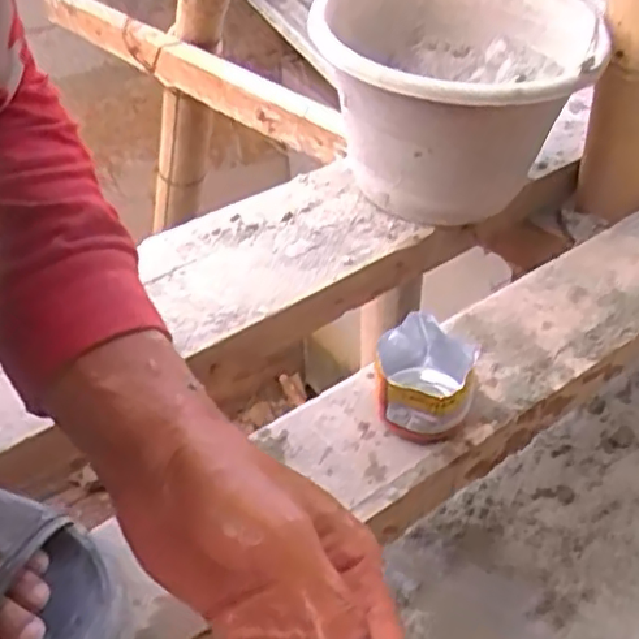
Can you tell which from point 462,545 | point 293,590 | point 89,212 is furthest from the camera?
point 462,545

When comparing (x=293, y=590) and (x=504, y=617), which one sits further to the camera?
(x=504, y=617)

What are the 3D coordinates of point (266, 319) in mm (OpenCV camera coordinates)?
(-42, 0, 614)

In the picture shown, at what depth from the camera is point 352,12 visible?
0.749 metres

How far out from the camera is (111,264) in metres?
0.347

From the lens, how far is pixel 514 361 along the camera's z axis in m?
0.549

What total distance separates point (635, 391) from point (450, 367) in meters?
0.315

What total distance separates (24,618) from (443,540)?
0.347m

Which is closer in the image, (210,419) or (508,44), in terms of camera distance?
(210,419)

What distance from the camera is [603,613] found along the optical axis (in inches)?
22.09

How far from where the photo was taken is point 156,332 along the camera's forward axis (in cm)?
33.9

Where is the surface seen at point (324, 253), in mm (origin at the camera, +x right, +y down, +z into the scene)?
(5, -57, 665)

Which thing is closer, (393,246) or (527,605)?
(527,605)

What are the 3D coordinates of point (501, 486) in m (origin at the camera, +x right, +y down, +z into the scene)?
(0.159, 0.145, 0.669)

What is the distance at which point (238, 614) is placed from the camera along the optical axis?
1.080 ft

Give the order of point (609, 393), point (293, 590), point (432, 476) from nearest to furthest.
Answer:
1. point (293, 590)
2. point (432, 476)
3. point (609, 393)

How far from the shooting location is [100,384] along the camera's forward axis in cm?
32.2

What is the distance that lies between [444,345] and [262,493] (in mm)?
247

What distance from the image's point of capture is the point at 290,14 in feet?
5.637

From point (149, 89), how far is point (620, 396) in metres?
1.751

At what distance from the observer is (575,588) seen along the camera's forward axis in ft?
1.893

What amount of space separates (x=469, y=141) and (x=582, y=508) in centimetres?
31.9

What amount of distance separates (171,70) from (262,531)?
0.959 metres
